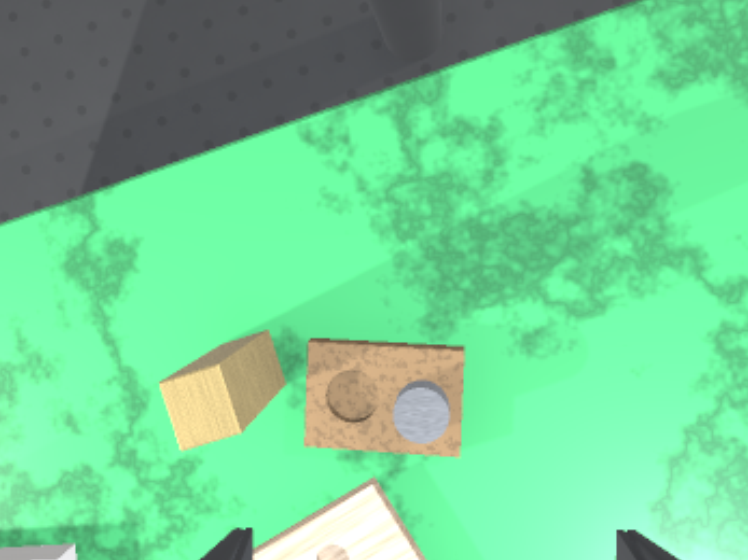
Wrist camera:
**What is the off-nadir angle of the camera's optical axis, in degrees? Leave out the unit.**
8

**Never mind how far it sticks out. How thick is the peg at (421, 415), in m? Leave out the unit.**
0.03

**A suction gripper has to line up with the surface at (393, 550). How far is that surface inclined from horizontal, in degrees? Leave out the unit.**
0

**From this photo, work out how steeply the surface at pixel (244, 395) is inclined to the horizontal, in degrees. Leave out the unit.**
90

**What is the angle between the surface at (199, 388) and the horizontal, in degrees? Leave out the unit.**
0

